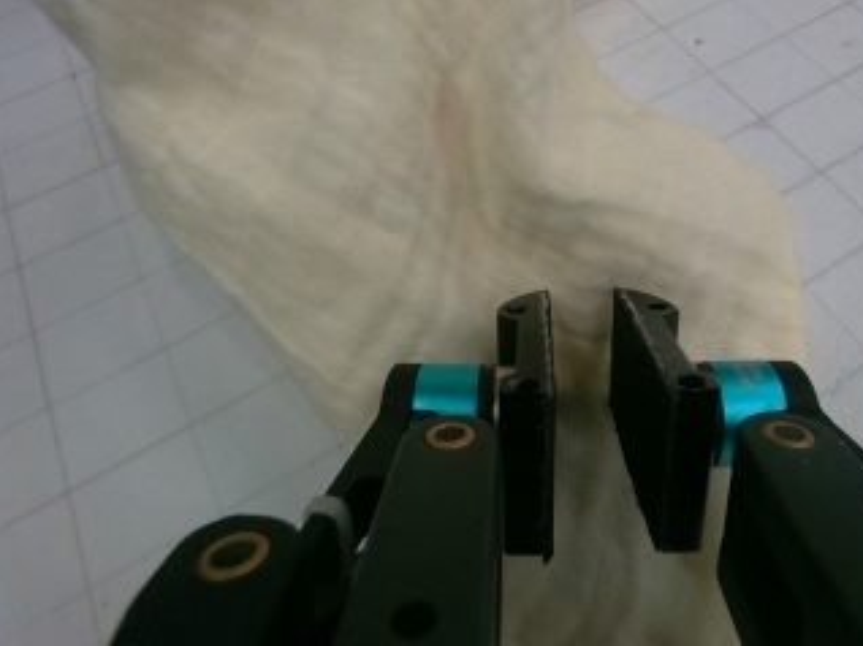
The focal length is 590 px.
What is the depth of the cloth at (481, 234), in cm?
12.1
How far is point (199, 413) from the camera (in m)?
0.11
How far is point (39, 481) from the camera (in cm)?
11.0
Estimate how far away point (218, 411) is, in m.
0.11
